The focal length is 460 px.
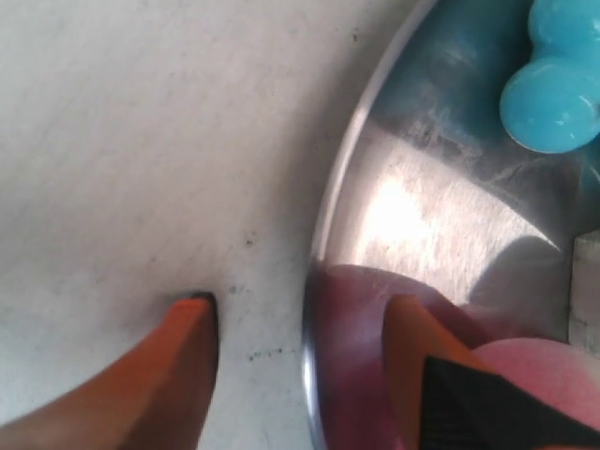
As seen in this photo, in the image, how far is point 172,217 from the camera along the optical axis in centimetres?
11.1

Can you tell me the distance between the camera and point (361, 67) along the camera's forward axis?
0.413 feet

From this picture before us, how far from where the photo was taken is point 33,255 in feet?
0.325

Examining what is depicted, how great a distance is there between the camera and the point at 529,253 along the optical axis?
14.1cm

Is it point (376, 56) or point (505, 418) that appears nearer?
point (505, 418)

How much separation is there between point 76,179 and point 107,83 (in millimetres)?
22

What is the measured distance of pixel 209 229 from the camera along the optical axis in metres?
0.115

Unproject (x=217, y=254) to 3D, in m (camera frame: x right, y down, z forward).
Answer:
(-0.020, 0.013, 0.118)

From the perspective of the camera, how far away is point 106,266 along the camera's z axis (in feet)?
0.348

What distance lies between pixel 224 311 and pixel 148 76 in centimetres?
6.1

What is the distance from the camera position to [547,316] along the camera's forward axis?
0.474ft

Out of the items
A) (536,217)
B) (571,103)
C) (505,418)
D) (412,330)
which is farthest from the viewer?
(536,217)

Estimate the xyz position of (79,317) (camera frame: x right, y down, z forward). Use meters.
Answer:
(-0.050, 0.026, 0.106)

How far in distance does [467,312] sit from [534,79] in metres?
0.067

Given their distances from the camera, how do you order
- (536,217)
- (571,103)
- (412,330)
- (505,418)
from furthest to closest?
(536,217) > (571,103) > (412,330) > (505,418)

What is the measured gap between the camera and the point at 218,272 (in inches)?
4.67

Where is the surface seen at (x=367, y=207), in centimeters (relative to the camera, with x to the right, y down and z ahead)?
(1.9, 0.1, 12.6)

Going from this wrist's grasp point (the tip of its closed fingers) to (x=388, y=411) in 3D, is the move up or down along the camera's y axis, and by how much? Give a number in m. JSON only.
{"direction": "down", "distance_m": 0.027}

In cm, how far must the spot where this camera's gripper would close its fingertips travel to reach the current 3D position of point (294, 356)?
1.8

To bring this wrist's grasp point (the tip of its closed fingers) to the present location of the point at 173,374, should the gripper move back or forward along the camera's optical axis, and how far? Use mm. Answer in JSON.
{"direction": "back", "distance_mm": 37}

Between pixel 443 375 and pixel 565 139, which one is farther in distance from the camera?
pixel 565 139

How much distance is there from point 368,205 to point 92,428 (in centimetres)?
8.4

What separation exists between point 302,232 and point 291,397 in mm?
49

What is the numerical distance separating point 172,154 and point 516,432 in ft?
0.281

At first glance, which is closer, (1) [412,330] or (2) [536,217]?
(1) [412,330]

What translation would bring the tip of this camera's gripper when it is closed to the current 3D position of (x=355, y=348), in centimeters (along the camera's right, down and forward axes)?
(1.4, 0.8, 0.9)

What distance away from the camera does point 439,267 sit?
0.133 metres
